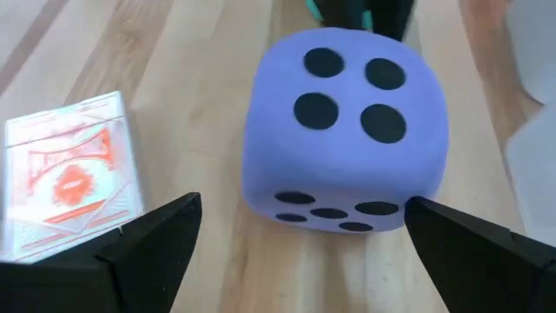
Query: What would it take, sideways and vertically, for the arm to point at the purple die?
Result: right: 1.3 cm / up: 2.4 cm
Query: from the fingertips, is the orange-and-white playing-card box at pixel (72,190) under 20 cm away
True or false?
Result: true
